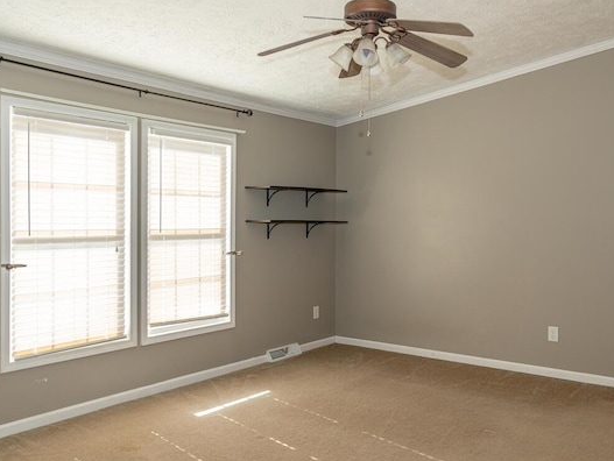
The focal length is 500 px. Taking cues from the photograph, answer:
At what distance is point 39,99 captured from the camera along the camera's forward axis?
3.37 metres

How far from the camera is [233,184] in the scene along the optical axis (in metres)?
4.53

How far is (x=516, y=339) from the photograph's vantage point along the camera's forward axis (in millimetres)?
4178

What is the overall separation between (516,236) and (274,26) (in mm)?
2607

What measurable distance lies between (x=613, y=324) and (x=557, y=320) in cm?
40

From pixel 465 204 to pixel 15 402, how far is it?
3.78 metres

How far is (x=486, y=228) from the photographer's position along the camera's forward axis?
4.37 metres

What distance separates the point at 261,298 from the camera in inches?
188

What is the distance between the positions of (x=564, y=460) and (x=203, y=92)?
12.2ft

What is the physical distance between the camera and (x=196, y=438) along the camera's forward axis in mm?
3071

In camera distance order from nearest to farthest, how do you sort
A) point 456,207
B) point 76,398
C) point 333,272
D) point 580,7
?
point 580,7
point 76,398
point 456,207
point 333,272

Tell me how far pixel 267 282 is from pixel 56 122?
2258 mm

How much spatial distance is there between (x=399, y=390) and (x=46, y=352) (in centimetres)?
253

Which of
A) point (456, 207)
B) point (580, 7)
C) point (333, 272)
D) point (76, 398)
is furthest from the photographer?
point (333, 272)

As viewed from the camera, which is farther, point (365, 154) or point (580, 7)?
point (365, 154)

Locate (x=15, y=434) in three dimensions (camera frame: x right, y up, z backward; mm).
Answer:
(-1816, -1279, -3178)

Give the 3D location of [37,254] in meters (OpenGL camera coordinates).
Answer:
(-1.77, -0.16, -3.36)

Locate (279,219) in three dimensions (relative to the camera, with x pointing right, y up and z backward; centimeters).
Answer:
(-27, 11, -496)

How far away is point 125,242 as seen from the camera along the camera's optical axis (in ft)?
12.5

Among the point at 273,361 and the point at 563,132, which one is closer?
the point at 563,132

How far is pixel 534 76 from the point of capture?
4.06 meters

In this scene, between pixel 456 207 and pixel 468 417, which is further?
pixel 456 207

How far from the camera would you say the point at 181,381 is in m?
4.10
